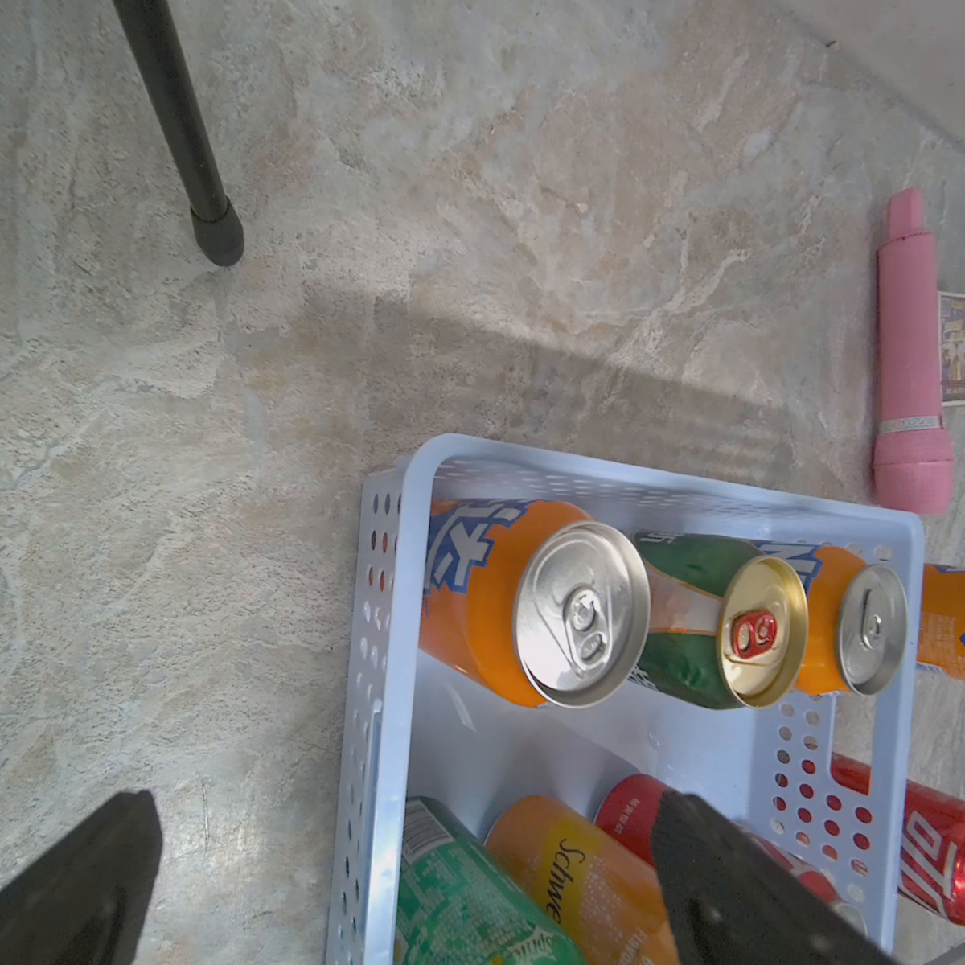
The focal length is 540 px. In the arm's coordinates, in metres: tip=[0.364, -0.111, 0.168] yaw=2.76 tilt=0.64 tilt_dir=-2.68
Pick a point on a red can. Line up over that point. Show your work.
Red can: pixel (963, 856)
Where the gripper would land: (250, 632)
Error right in the picture ≈ 0.380 m
Error up in the picture ≈ -0.139 m
Picture right, in the arm's axes = (cos(yaw), sin(yaw)) = (cos(2.76), sin(2.76)) = (-0.928, 0.372)
Picture up, in the arm's axes = (-sin(yaw), cos(yaw)) = (-0.372, -0.928)
Move = error right · picture right + error up · picture up = 0.380 · (-0.928, 0.372) + (-0.139) · (-0.372, -0.928) = (-0.301, 0.270) m
Goal = tip + move = (0.364, -0.111) + (-0.301, 0.270) = (0.063, 0.159) m
Distance to move = √((-0.301)² + 0.270²) = 0.404 m
Lined up to begin with (within 0.02 m)? 0.404 ≥ 0.02, so no
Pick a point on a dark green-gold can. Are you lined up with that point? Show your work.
Dark green-gold can: pixel (722, 658)
Where the gripper would land: (250, 632)
Error right in the picture ≈ 0.145 m
Error up in the picture ≈ -0.002 m
Picture right, in the arm's axes = (cos(yaw), sin(yaw)) = (cos(2.76), sin(2.76)) = (-0.928, 0.372)
Picture up, in the arm's axes = (-sin(yaw), cos(yaw)) = (-0.372, -0.928)
Move = error right · picture right + error up · picture up = 0.145 · (-0.928, 0.372) + (-0.002) · (-0.372, -0.928) = (-0.134, 0.056) m
Goal = tip + move = (0.364, -0.111) + (-0.134, 0.056) = (0.230, -0.055) m
Distance to move = √((-0.134)² + 0.056²) = 0.145 m
Lined up (within 0.02 m)? 0.145 ≥ 0.02, so no
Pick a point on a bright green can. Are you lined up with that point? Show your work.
Bright green can: pixel (470, 919)
Where the gripper would land: (250, 632)
Error right in the picture ≈ 0.060 m
Error up in the picture ≈ -0.085 m
Picture right, in the arm's axes = (cos(yaw), sin(yaw)) = (cos(2.76), sin(2.76)) = (-0.928, 0.372)
Picture up, in the arm's axes = (-sin(yaw), cos(yaw)) = (-0.372, -0.928)
Move = error right · picture right + error up · picture up = 0.060 · (-0.928, 0.372) + (-0.085) · (-0.372, -0.928) = (-0.024, 0.101) m
Goal = tip + move = (0.364, -0.111) + (-0.024, 0.101) = (0.340, -0.010) m
Distance to move = √((-0.024)² + 0.101²) = 0.104 m
Lined up (within 0.02 m)? 0.104 ≥ 0.02, so no
